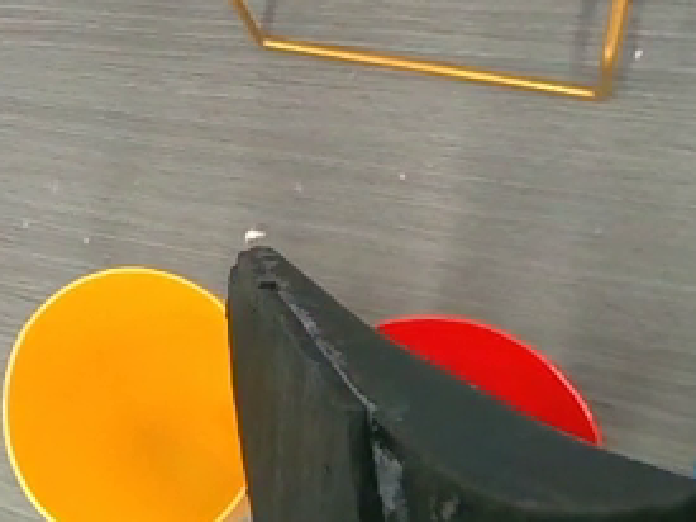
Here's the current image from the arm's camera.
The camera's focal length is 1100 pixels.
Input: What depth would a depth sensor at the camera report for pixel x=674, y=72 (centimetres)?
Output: 46.7 cm or so.
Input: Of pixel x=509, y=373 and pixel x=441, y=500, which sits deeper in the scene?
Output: The farther one is pixel x=509, y=373.
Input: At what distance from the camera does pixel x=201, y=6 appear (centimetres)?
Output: 51.3 cm from the camera.
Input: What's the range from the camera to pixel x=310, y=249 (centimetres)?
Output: Pixel x=310, y=249 sits about 48.7 cm away.
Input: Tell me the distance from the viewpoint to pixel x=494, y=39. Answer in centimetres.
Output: Around 48.3 cm.
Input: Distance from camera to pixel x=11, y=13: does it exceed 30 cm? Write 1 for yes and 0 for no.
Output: 1
